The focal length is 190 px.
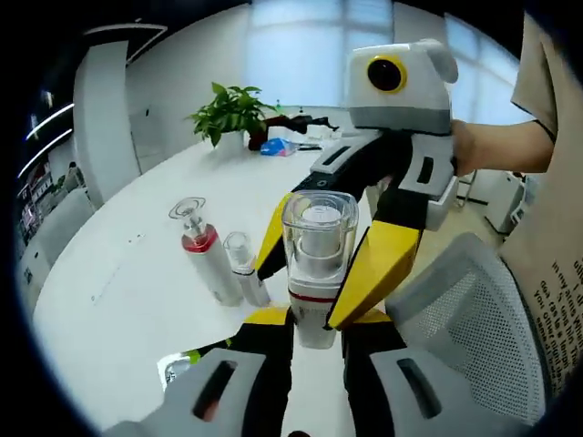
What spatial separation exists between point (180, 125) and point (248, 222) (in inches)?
98.58

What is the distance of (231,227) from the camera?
1.335 ft

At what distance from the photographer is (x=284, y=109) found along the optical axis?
178.7 cm

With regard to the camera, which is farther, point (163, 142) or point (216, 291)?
point (163, 142)

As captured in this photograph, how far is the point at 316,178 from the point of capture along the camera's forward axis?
12.1 centimetres

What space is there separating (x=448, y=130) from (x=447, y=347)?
24.0 centimetres

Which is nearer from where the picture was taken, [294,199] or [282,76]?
[294,199]

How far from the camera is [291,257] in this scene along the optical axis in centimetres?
7.7

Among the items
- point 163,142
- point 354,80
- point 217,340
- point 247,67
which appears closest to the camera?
point 354,80

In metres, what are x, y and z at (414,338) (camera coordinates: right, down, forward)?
(0.148, 0.163, 0.208)

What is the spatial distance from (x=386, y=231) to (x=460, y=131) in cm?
13.3

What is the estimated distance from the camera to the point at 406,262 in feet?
0.235

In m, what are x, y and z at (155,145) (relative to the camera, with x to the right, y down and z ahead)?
(-2.326, -1.176, 2.002)

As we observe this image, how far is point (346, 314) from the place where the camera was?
0.066 meters

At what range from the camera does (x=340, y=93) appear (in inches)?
66.02

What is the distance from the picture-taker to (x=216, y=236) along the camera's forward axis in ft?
0.658

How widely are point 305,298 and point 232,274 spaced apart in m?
0.192
